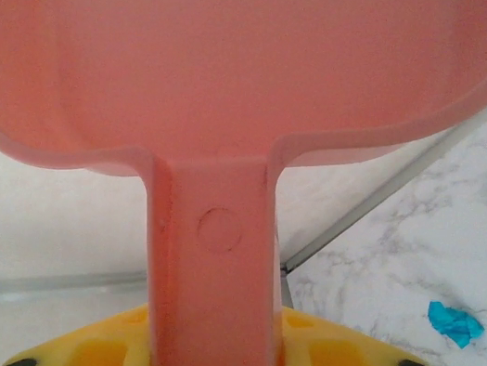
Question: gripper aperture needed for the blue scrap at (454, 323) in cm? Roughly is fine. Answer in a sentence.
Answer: The true width of the blue scrap at (454, 323) is 4cm.

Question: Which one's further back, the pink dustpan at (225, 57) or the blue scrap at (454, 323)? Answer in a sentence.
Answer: Of the two, the pink dustpan at (225, 57) and the blue scrap at (454, 323), the farther is the blue scrap.

